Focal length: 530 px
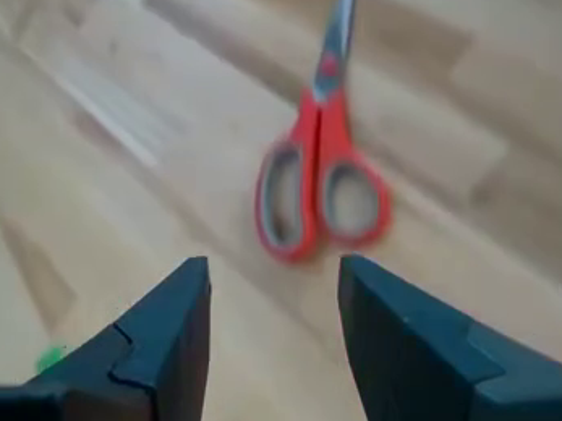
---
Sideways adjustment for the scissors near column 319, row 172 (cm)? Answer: 3.8 right
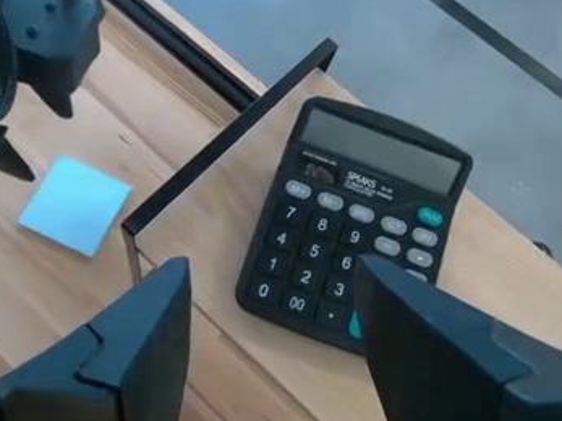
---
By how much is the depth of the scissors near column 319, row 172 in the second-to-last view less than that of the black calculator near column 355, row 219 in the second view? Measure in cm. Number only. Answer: 4.5
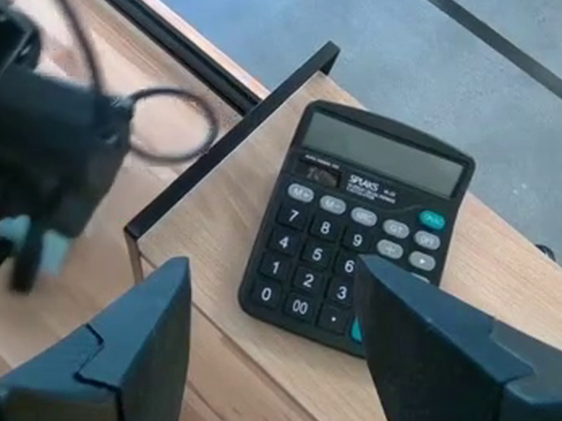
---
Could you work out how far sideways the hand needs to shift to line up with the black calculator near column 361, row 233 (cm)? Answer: 7.2 right
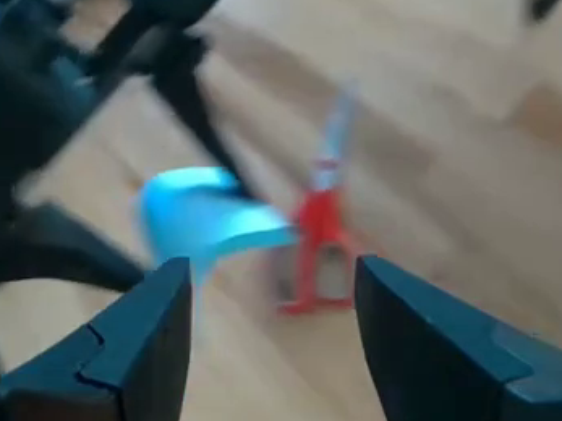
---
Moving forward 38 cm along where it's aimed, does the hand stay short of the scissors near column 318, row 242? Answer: Nope.
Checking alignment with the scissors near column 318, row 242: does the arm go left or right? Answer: right
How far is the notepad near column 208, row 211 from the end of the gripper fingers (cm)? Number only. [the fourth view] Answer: 11.0
